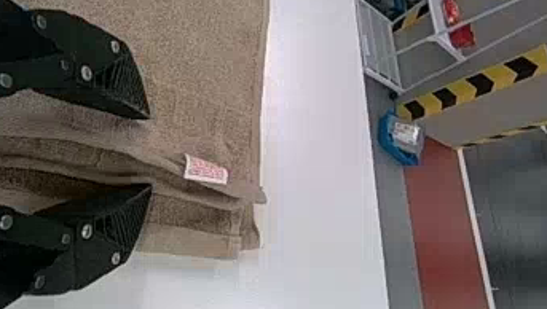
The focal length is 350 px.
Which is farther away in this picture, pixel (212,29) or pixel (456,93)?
pixel (456,93)
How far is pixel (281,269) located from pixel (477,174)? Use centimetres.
309.2
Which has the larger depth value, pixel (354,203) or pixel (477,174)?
pixel (477,174)
